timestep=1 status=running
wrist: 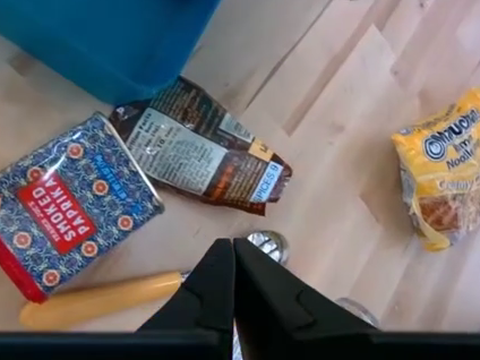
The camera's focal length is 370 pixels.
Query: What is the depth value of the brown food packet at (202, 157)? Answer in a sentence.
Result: In this image, the depth of the brown food packet at (202, 157) is roughly 24.4 cm.
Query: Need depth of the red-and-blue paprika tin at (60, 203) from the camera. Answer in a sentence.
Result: The range from the camera to the red-and-blue paprika tin at (60, 203) is 17.1 cm.
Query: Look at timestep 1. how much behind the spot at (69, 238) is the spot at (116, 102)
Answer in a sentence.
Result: The extra depth of the spot at (116, 102) over the spot at (69, 238) is 4.8 cm.
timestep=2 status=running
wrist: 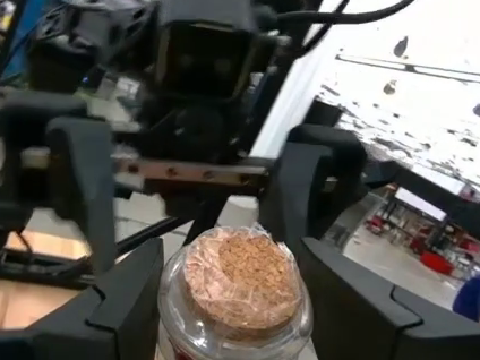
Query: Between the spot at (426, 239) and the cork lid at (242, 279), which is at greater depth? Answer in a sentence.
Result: Out of the spot at (426, 239) and the cork lid at (242, 279), the one further from the camera is the spot at (426, 239).
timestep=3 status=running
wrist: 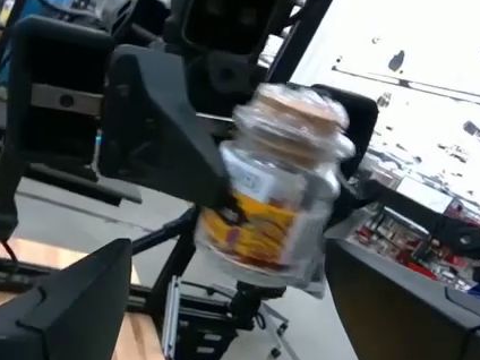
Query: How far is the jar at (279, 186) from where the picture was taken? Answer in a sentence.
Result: From where the picture was taken, the jar at (279, 186) is about 10.8 cm away.
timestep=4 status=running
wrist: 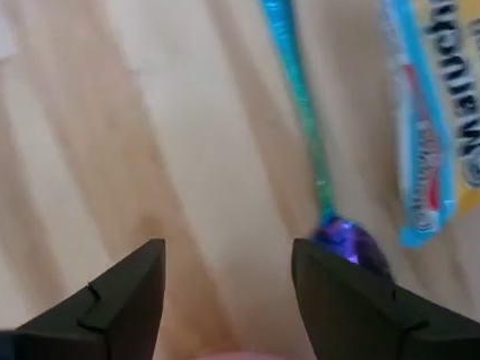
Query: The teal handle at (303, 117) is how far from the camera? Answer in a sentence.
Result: Relative to the camera, the teal handle at (303, 117) sits at a depth of 18.8 cm.
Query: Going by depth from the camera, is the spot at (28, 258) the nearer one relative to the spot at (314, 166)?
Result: yes
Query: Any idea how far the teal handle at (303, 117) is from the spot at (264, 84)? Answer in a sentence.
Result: In the real scene, the teal handle at (303, 117) and the spot at (264, 84) are separated by 2.6 cm, point to point.
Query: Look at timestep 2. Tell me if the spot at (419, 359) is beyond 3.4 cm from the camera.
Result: yes
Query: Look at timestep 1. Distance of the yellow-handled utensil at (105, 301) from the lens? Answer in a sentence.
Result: Seen from the camera, the yellow-handled utensil at (105, 301) lies at a depth of 21.3 cm.
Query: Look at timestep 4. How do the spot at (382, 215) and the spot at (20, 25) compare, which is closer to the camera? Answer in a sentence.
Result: Checking the spot at (382, 215) against the spot at (20, 25), the one with less depth is the spot at (20, 25).
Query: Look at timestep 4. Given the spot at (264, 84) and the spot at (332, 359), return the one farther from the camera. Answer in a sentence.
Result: Measured from the camera, the farther of the spot at (264, 84) and the spot at (332, 359) is the spot at (264, 84).
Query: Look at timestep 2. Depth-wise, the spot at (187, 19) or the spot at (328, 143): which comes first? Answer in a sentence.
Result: Between the spot at (328, 143) and the spot at (187, 19), the nearer to the camera turns out to be the spot at (187, 19).
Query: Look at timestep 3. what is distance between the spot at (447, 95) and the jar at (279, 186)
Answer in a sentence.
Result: A straight line from the spot at (447, 95) to the jar at (279, 186) would be 431.9 cm long.
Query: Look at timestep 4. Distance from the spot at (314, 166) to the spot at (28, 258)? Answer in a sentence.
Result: The straight-line distance between the spot at (28, 258) and the spot at (314, 166) is 14.6 cm.
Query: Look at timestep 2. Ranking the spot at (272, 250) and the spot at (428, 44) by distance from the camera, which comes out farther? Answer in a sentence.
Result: From the camera's viewpoint, the farther of the spot at (272, 250) and the spot at (428, 44) is the spot at (428, 44).
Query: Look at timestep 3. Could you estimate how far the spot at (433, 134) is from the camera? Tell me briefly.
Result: The camera depth at the spot at (433, 134) is 404.3 cm.
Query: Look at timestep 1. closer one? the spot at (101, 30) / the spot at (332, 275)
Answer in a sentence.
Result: Of the spot at (101, 30) and the spot at (332, 275), nearest the camera position is the spot at (101, 30).
